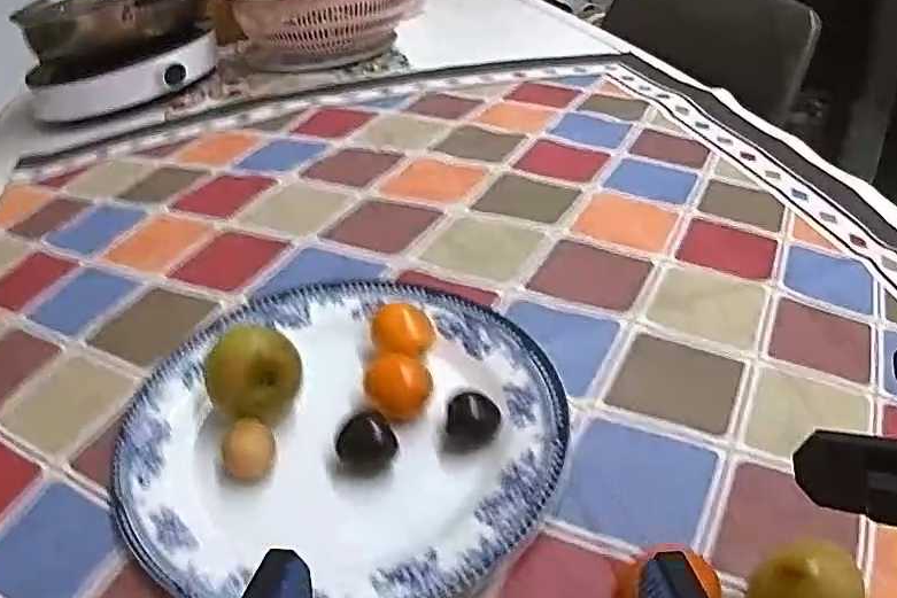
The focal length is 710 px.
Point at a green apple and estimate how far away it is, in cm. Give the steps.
Location: (255, 370)
Edge pixels: (204, 366), (301, 377)
Size in pixels = √((301 − 204)² + (377 − 366)²) = 98 px
Real size ≈ 4.7 cm
Depth = focal length × real size ÷ size in pixels = 710 × 4.7 ÷ 98 = 34.1 cm
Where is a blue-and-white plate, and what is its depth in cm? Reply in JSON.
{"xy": [409, 541], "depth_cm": 28.7}
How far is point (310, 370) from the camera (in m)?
0.365
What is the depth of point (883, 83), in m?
1.363
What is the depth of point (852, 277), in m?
0.439
